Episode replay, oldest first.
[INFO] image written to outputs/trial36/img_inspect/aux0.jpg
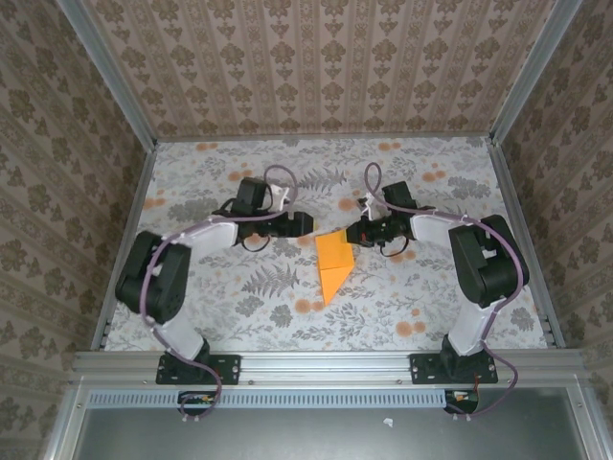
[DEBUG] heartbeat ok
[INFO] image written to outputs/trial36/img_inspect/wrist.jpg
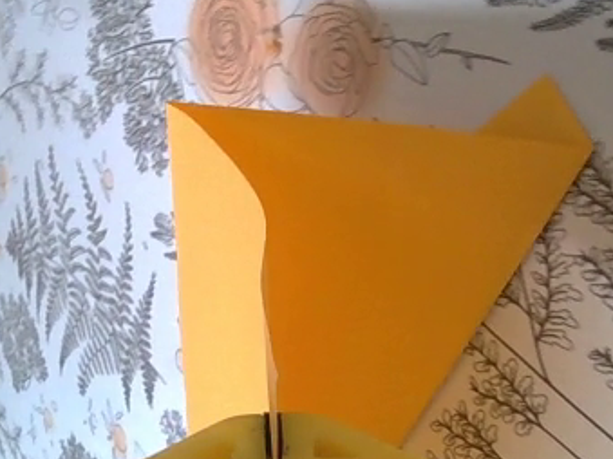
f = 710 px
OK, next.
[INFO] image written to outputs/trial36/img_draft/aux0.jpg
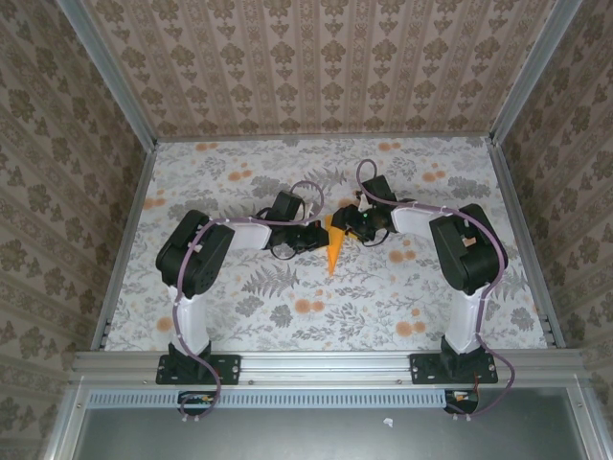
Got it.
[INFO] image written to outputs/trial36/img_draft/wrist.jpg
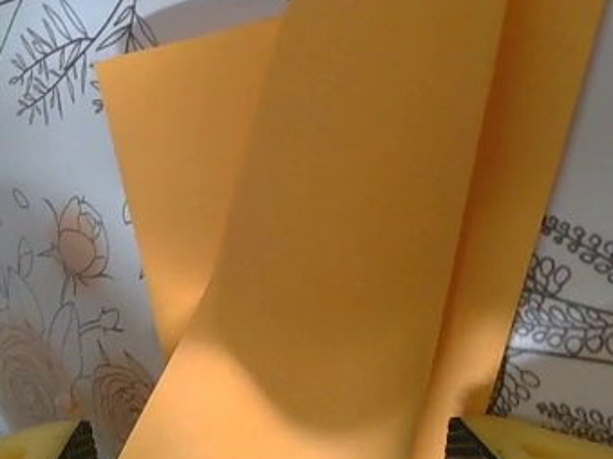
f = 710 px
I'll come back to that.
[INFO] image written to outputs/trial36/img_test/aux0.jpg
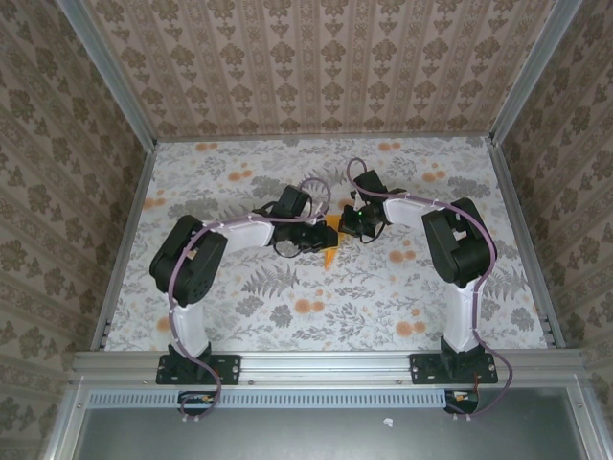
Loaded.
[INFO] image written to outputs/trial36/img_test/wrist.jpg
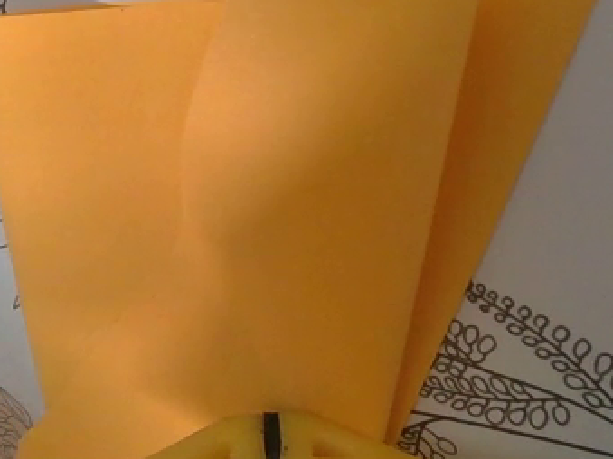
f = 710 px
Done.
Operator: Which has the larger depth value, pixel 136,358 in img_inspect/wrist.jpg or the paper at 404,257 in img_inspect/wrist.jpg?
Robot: pixel 136,358 in img_inspect/wrist.jpg
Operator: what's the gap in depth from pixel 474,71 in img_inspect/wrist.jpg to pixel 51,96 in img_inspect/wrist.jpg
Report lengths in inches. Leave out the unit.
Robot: 6.2
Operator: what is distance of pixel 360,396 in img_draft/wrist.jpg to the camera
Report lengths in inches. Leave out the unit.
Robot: 3.6
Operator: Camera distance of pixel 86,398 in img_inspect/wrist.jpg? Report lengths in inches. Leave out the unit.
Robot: 11.6
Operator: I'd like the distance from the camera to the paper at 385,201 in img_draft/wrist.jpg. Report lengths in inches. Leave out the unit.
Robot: 3.3
